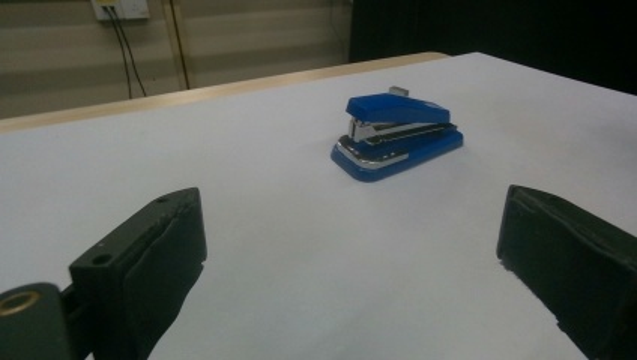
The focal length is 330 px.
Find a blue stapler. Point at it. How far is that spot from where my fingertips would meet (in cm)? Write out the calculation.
Where the fingertips would meet: at (346, 201), depth ≈ 11.4 cm
Blue stapler: at (403, 132), depth ≈ 29.2 cm
Forward = object depth − fingertip depth = 29.2 − 11.4 = 17.8 cm
Right of the fingertips ≈ 6.6 cm
Down from the fingertips ≈ -5.0 cm
Distance = √(forward² + right² + down²) = √(17.8² + 6.6² + (-5.0)²) = 19.6 cm
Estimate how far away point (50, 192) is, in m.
0.243
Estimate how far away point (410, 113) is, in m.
0.279
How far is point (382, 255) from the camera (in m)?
0.207
